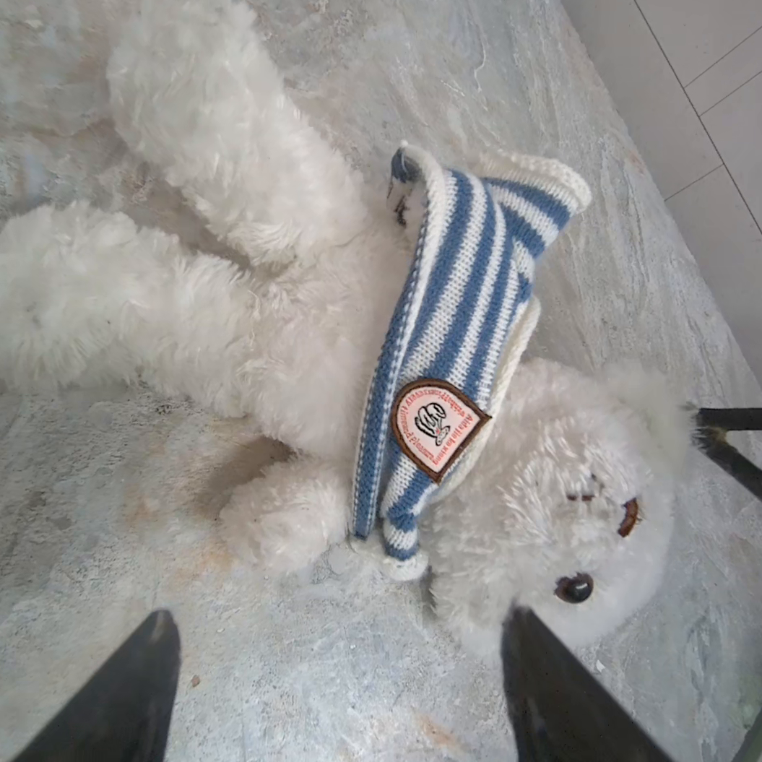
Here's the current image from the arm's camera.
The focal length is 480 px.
Give the straight-line distance between the small blue-and-white striped knitted shirt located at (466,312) and the tool tip. (in mm) -> 129 mm
To get the fur straight ahead of the gripper, up or down in its camera view? -> up
Which side of the fingers is the fur on, and how far over? (in mm) -> 95 mm left
